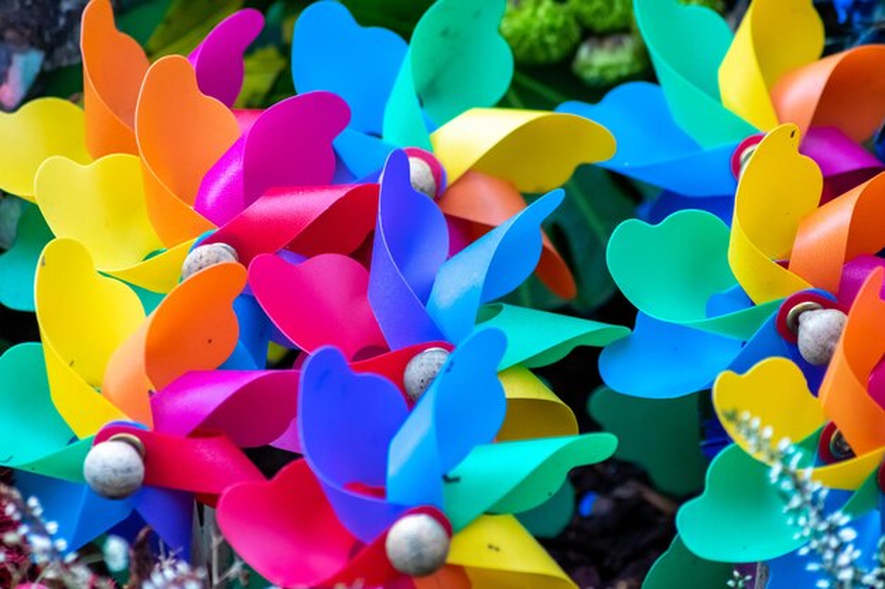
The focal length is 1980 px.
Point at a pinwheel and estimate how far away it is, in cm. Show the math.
Position in the image: (427, 301)
Edges: (252, 262), (622, 335)
Size in pixels = √((622 − 252)² + (335 − 262)²) = 377 px
True size ≈ 11.9 cm
Depth = focal length × true size ÷ size in pixels = 1980 × 11.9 ÷ 377 = 62.5 cm
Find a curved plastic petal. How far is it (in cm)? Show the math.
Position in the image: (405, 257)
Edges: (402, 151), (406, 345)
Size in pixels = √((406 − 402)² + (345 − 151)²) = 194 px
True size ≈ 6.1 cm
Depth = focal length × true size ÷ size in pixels = 1980 × 6.1 ÷ 194 = 62.3 cm
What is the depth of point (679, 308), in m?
0.629
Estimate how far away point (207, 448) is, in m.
0.584
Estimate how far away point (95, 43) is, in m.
0.677
